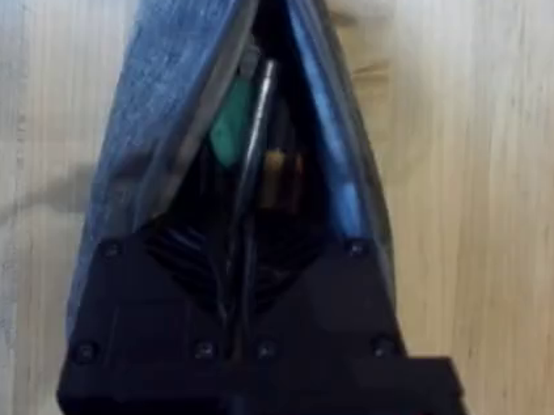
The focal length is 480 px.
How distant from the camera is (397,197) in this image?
0.263 metres

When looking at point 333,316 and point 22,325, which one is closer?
point 333,316

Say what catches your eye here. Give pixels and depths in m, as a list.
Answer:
- pen (253, 157): 0.198 m

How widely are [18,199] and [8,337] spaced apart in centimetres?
6.8

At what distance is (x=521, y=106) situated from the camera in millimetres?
276

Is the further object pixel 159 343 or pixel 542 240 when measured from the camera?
pixel 542 240

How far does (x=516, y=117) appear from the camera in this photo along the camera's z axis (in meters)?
0.275

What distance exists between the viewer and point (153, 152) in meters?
0.182

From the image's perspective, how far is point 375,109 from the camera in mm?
258

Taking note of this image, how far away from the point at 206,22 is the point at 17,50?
106mm

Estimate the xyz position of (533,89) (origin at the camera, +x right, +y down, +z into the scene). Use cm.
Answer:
(14.1, -6.5, 27.6)

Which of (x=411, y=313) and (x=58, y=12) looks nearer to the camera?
(x=58, y=12)

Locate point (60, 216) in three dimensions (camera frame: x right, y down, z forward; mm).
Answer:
(-107, 5, 229)

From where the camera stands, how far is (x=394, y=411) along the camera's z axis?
10.1cm

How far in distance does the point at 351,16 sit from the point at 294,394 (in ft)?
0.685

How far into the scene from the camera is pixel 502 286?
279 mm

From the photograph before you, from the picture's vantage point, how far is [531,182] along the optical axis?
279mm

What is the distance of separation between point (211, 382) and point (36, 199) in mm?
167
